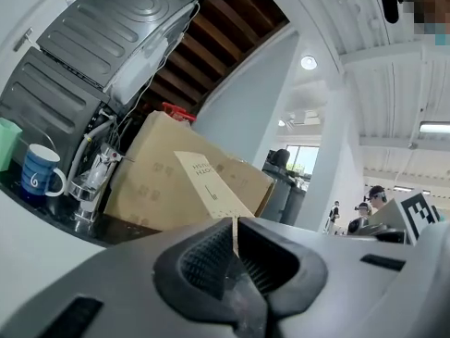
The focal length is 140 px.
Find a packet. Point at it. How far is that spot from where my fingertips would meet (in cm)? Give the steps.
Where the fingertips would meet: at (243, 214), depth ≈ 11.0 cm
Packet: at (206, 185), depth ≈ 15.2 cm
Forward = object depth − fingertip depth = 15.2 − 11.0 = 4.2 cm
Right of the fingertips ≈ -3.9 cm
Down from the fingertips ≈ -1.4 cm
Straight-line distance = √(forward² + right² + down²) = √(4.2² + (-3.9)² + (-1.4)²) = 5.9 cm
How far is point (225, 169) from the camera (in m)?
0.441
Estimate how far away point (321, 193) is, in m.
1.151
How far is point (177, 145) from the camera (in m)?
0.352
